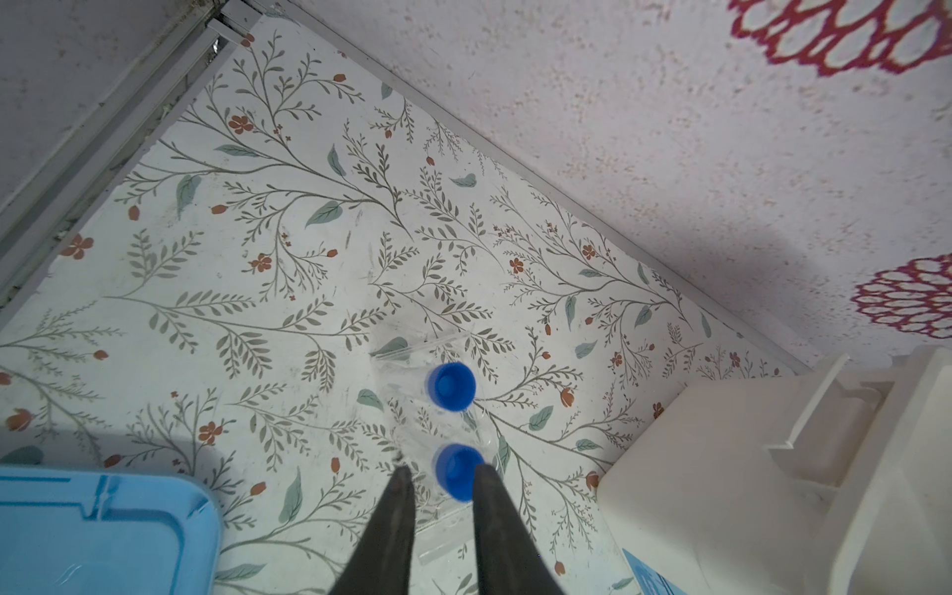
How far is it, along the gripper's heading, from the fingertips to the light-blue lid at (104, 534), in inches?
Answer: Close to 2.2 inches.
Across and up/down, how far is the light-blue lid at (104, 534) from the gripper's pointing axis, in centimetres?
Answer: Move 19.9 centimetres left and 11.6 centimetres down.
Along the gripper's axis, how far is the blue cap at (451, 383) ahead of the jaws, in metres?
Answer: Roughly 0.029 metres ahead of the tips.
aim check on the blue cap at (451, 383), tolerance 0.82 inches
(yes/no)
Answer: yes
